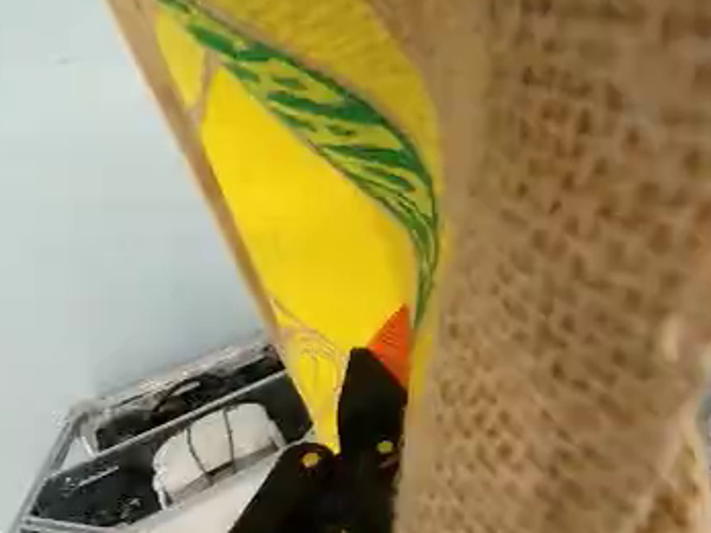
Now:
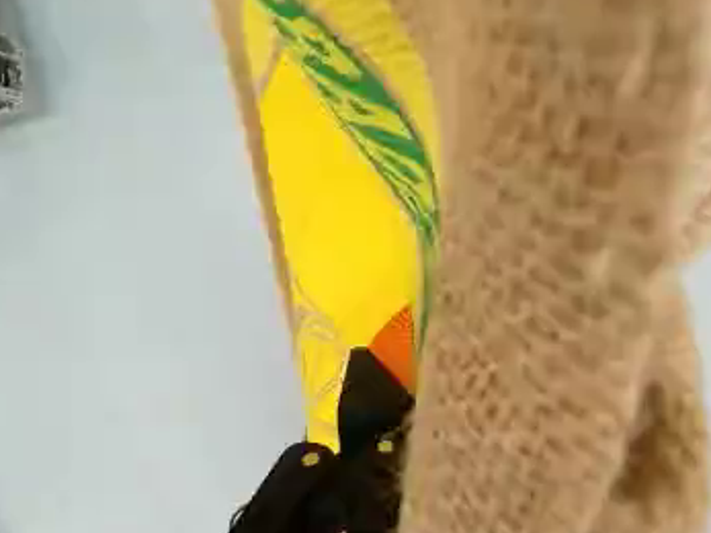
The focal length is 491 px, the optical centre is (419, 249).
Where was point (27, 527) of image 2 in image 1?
out of view
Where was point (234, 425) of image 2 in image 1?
out of view
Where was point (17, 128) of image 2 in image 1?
out of view
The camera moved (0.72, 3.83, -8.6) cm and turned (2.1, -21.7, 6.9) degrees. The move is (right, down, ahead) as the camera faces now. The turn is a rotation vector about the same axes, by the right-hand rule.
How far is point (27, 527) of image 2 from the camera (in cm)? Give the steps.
In image 1: out of view, so can't triangulate
Depth by eye ≈ 121.2 cm
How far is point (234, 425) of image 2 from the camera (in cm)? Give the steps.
In image 1: out of view, so can't triangulate
Depth by eye ≈ 122.5 cm
